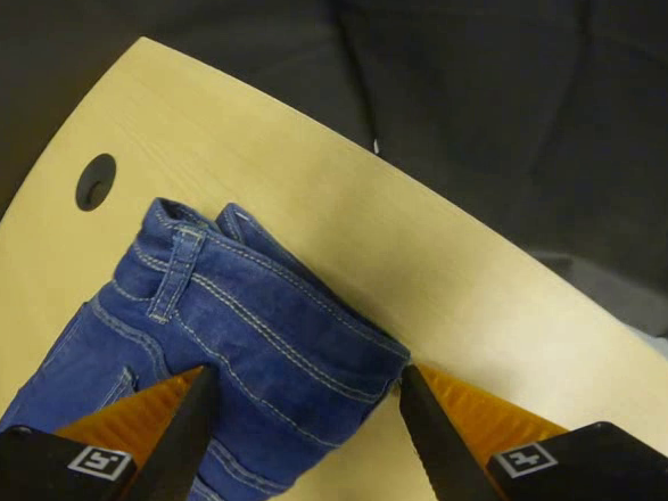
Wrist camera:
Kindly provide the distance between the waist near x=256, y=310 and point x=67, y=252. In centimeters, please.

19.7 cm or so.

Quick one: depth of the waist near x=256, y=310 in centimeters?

About 15.6 cm from the camera.

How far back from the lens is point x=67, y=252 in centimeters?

I'd estimate 23.6 cm.

